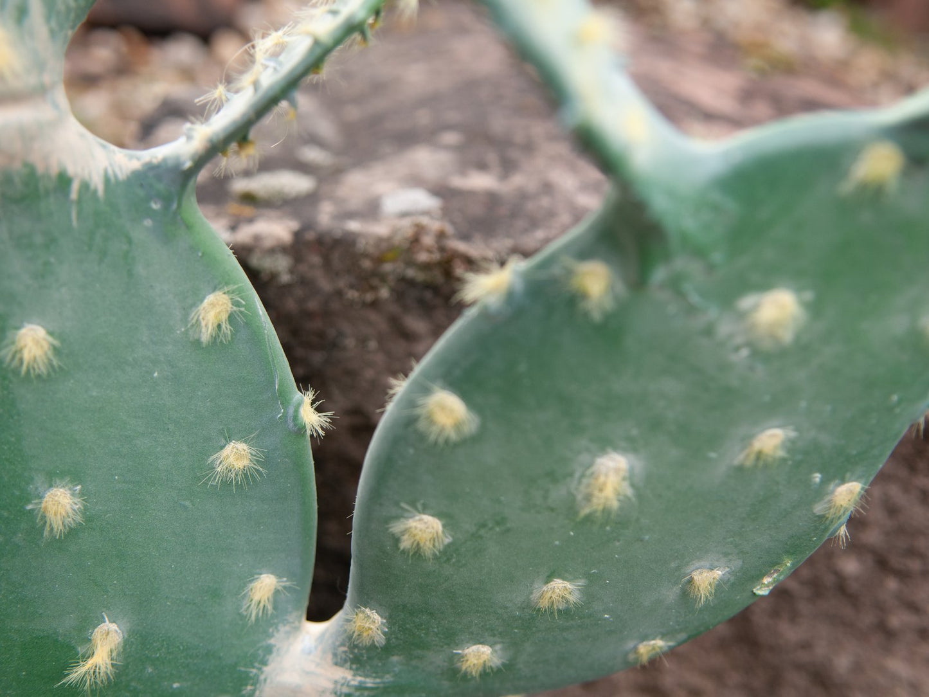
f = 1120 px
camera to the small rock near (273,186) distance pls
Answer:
Somewhere near 11.8 inches.
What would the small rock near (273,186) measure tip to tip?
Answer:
Around 0.9 inches, longest side.
